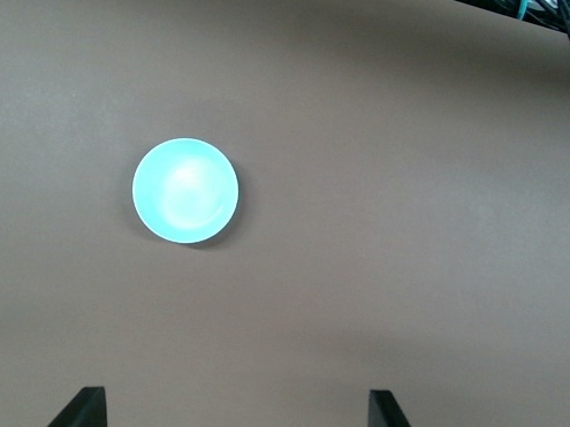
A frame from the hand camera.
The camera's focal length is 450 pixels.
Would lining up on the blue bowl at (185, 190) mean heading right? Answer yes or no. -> no
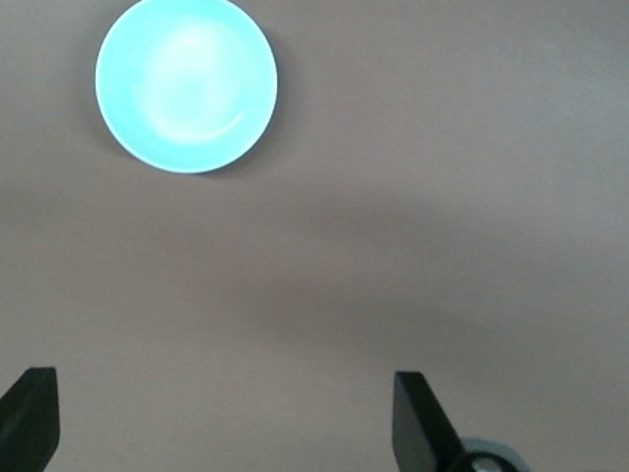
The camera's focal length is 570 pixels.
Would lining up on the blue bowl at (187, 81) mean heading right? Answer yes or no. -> no
